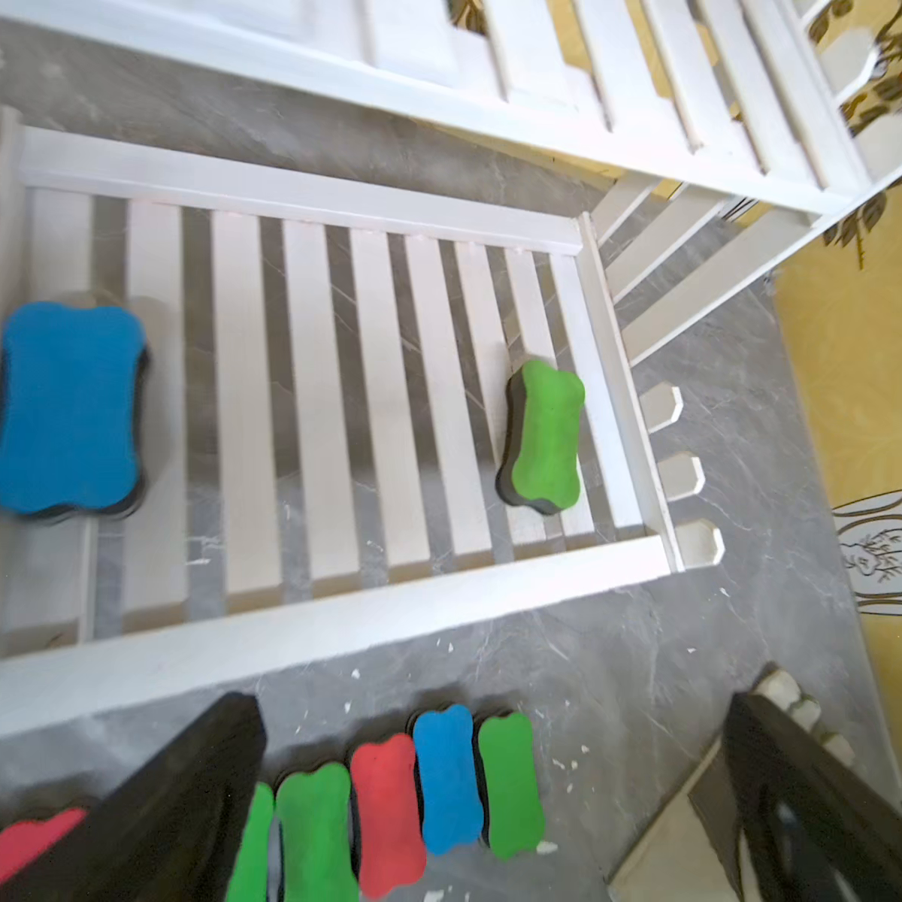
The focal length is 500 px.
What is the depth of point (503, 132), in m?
0.119
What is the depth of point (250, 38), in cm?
9.0
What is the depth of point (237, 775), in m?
0.090
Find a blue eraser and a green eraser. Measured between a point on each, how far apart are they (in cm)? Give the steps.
Blue eraser: pixel (74, 355), depth ~ 17.5 cm
Green eraser: pixel (540, 483), depth ~ 23.6 cm
Gap in the image plane ~ 17.6 cm
Depth gap = 23.6 - 17.5 = 6.1 cm
Straight-line distance = sqrt(gap in the image plane**2 + depth gap**2) = sqrt(17.6**2 + 6.1**2) = 18.6 cm
